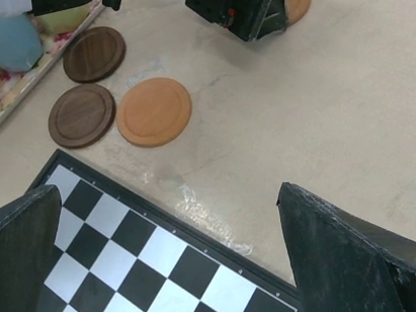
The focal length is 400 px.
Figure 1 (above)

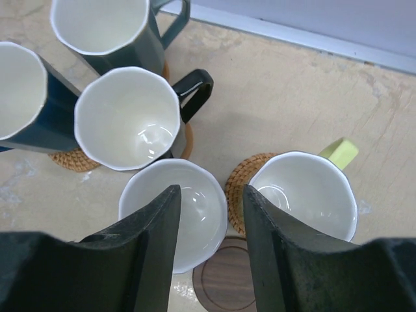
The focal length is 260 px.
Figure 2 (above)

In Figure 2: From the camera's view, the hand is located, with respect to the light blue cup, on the right.
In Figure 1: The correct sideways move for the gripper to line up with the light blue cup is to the left.
